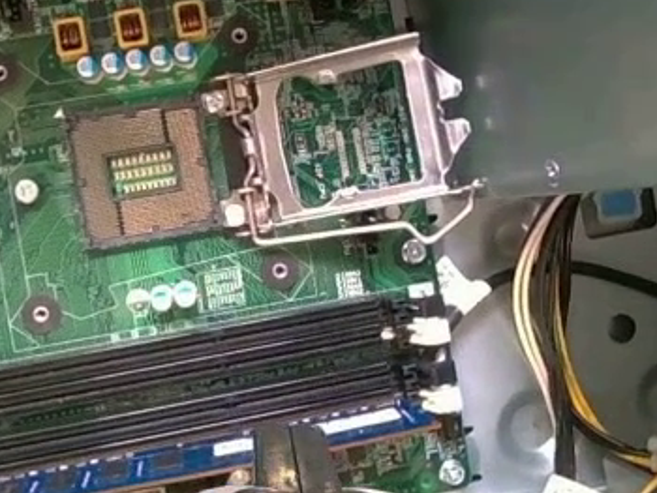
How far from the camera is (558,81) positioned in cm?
17.0

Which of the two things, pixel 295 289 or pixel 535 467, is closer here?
pixel 295 289

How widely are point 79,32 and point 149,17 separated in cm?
2.2

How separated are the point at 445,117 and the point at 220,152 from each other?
0.225 ft

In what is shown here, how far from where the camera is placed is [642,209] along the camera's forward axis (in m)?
0.269

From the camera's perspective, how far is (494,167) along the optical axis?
20.8 cm

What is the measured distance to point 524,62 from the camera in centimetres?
18.3

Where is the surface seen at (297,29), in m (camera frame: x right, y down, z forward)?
(-0.010, -0.069, 0.233)

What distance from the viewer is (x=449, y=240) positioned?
10.07 inches

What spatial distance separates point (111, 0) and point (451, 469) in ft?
0.605

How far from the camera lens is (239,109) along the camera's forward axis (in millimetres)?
228

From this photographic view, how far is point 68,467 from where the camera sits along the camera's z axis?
214 mm

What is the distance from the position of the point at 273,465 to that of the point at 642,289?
17.5 cm

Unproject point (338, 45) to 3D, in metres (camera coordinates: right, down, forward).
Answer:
(0.003, -0.064, 0.236)

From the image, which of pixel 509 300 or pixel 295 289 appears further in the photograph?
pixel 509 300

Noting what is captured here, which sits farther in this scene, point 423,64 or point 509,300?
point 509,300

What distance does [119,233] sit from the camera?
0.224m
